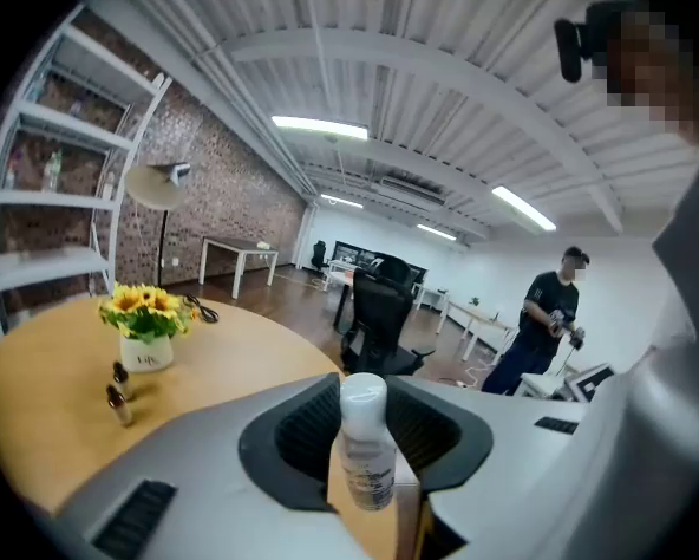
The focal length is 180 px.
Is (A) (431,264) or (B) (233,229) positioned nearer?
(B) (233,229)

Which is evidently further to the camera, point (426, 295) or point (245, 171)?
point (426, 295)

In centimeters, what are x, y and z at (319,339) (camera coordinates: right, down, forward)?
(-38.1, 74.8, 215.6)

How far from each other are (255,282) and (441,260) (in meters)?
5.26

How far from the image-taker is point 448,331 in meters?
3.88

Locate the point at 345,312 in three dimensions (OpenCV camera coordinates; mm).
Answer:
(-82, 628, 3403)

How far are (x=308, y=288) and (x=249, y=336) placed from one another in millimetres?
3724

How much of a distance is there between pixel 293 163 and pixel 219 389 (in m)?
4.12

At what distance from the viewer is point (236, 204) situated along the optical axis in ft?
9.16

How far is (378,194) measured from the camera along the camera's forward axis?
4.20 m

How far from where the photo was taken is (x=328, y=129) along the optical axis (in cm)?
166.5

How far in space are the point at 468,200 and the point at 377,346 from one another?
385.3 centimetres

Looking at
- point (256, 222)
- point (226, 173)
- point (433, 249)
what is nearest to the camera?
point (226, 173)

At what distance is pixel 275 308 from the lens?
2601 mm

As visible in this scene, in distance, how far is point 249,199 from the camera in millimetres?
3072

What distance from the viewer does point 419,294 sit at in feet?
18.10

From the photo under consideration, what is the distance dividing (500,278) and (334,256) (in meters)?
4.69

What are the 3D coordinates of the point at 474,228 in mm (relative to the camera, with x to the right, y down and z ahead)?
(3330, -1403, 4083)

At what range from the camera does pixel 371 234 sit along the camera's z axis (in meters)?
5.39

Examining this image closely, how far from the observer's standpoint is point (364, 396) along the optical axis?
0.318 feet

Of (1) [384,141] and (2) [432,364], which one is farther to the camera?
(1) [384,141]

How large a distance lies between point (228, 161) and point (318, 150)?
1.85m

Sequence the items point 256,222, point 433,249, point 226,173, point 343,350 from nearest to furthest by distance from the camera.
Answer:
point 343,350 → point 226,173 → point 256,222 → point 433,249
